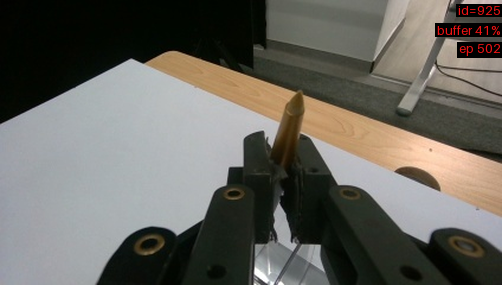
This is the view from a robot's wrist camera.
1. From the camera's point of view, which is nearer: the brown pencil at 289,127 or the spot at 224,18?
brown pencil at 289,127
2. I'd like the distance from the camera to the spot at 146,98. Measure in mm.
423
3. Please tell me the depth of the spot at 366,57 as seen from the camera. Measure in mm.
1487
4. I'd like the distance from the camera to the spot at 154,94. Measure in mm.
430
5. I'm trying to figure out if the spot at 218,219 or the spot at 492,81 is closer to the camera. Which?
spot at 218,219
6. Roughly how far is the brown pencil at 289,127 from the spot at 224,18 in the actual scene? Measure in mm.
1407
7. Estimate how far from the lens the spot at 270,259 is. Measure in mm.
226
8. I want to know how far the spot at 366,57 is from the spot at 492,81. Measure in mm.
674
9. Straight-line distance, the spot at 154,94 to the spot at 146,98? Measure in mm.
16
